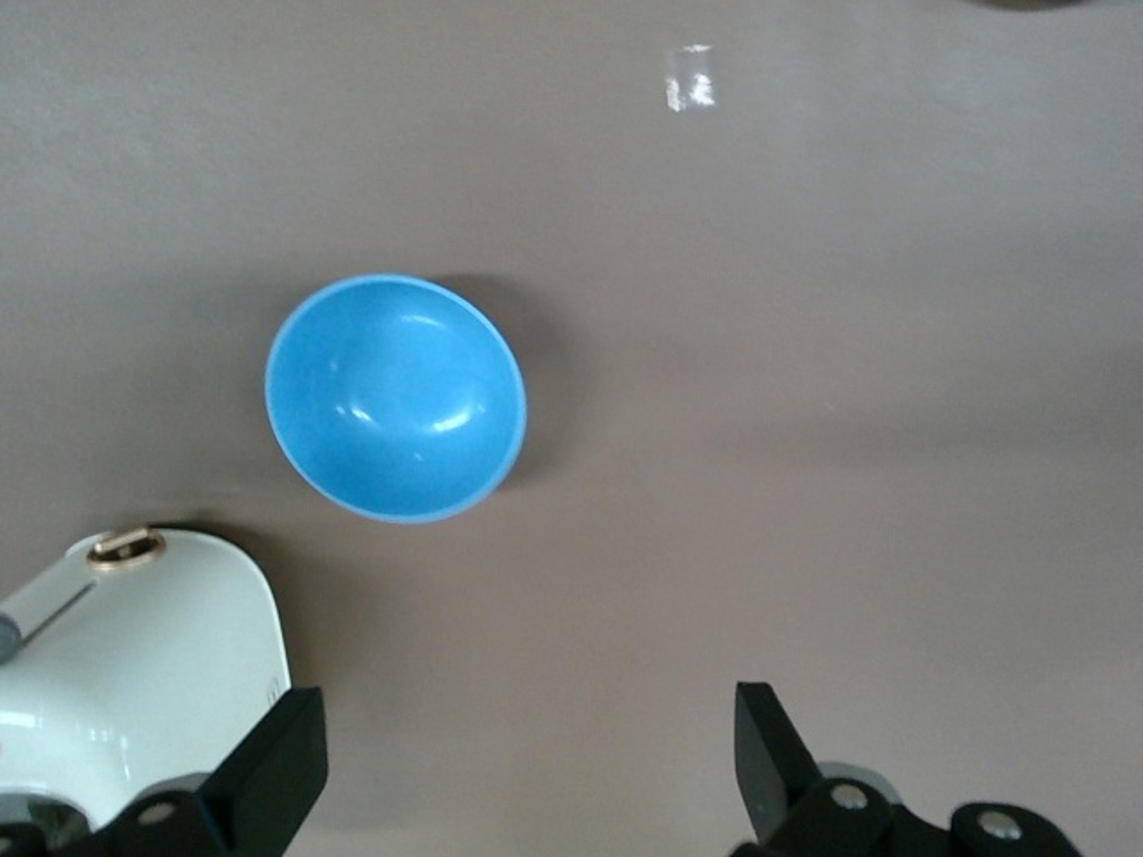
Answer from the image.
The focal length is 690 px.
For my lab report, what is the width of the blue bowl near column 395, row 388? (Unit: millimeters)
134 mm.
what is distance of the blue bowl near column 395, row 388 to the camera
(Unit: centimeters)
40.3 cm.
